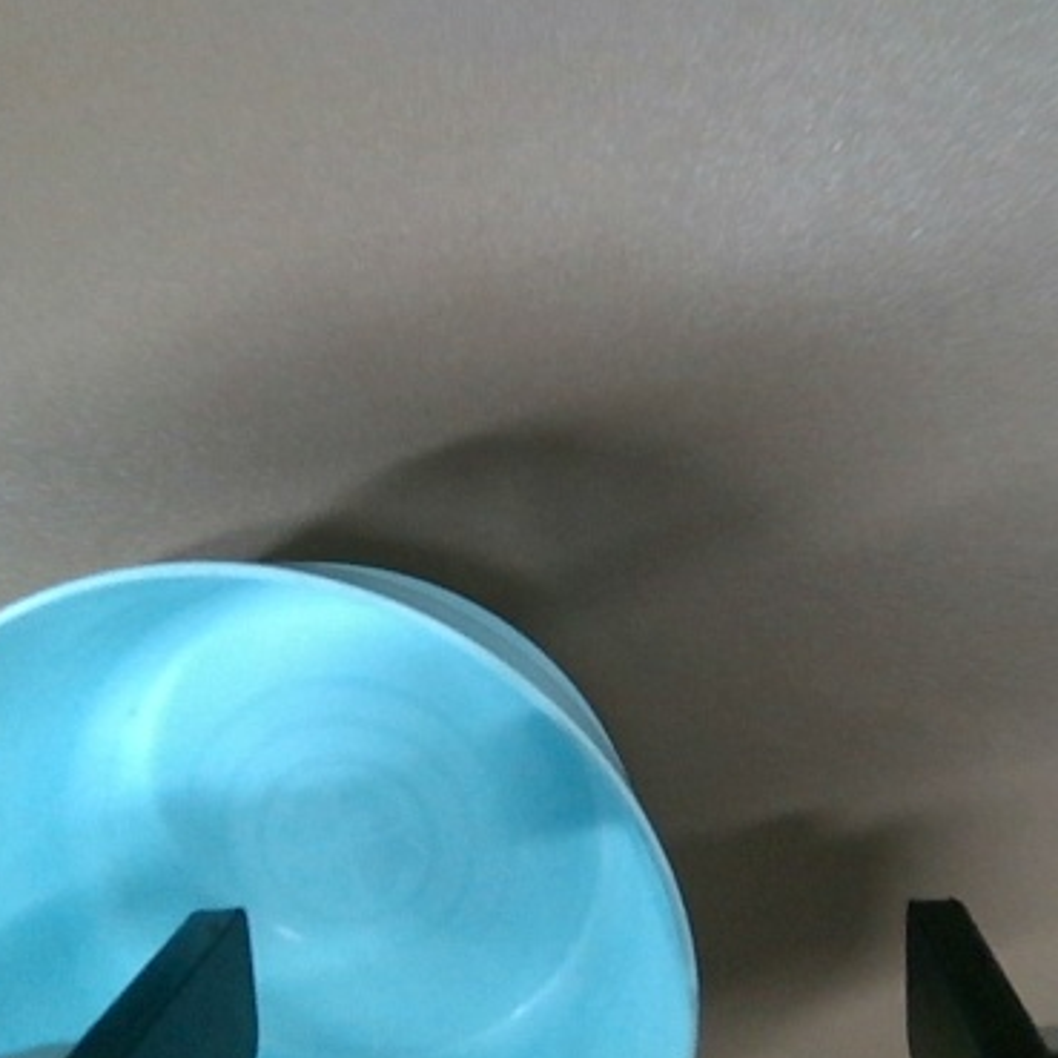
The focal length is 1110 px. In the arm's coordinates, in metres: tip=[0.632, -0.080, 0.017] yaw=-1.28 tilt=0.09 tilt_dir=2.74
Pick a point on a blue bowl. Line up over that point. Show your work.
Blue bowl: at (325, 749)
Spot straight below the gripper: (596, 861)
Offset right in the image ≈ -0.046 m
Offset up in the image ≈ 0.019 m
Image right, in the arm's axes = (cos(yaw), sin(yaw)) = (cos(-1.28), sin(-1.28)) = (0.287, -0.958)
Image up, in the arm's axes = (-sin(yaw), cos(yaw)) = (0.958, 0.287)
Move = offset right × image right + offset up × image up = -0.046 × (0.287, -0.958) + 0.019 × (0.958, 0.287) = (0.005, 0.050) m
Target = tip + move = (0.632, -0.080) + (0.005, 0.050) = (0.637, -0.030) m
Distance to move = √(0.005² + 0.050²) = 0.050 m
Lined up to begin with (within 0.02 m)? 0.050 ≥ 0.02, so no
